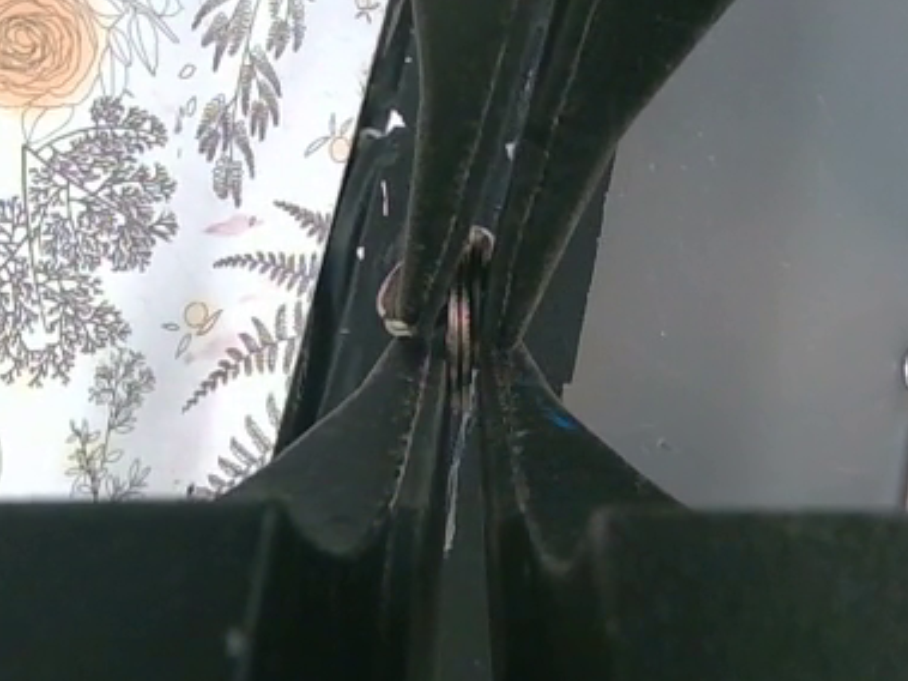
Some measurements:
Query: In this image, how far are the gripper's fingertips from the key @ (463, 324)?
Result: 28 mm.
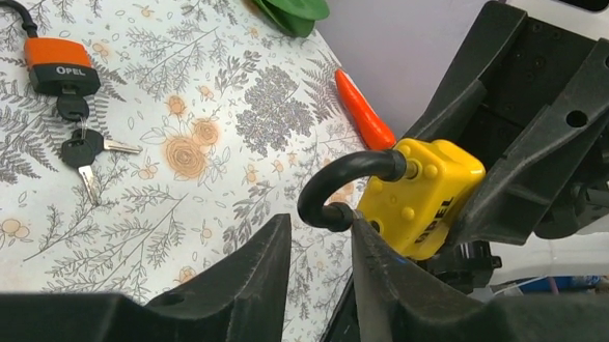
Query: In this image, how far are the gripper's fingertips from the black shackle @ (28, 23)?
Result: 318 mm.
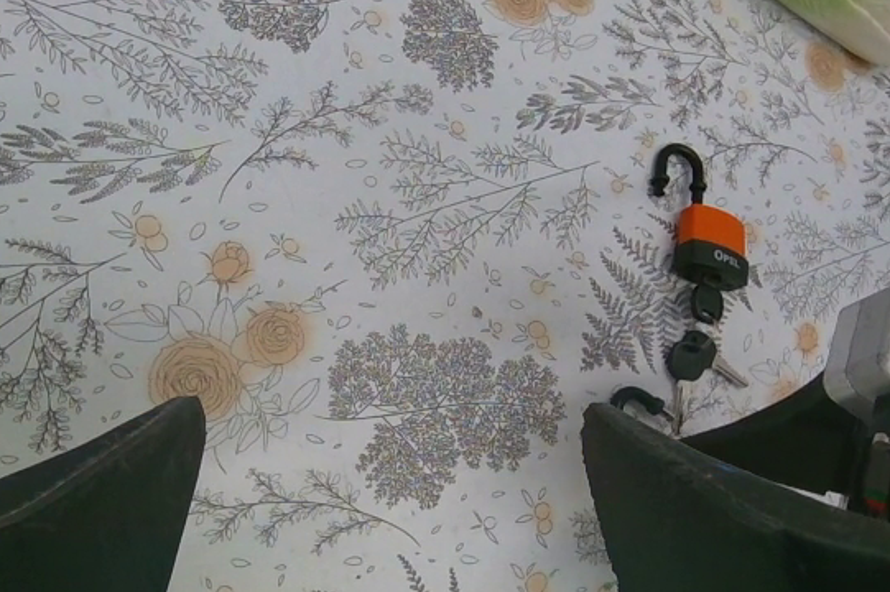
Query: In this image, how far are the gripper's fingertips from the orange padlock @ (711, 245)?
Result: 300 mm.
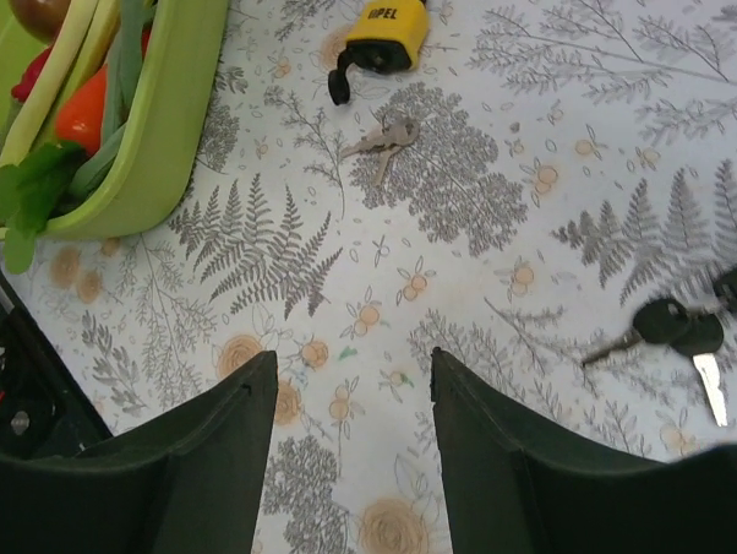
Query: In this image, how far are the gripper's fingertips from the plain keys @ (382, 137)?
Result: 209 mm.
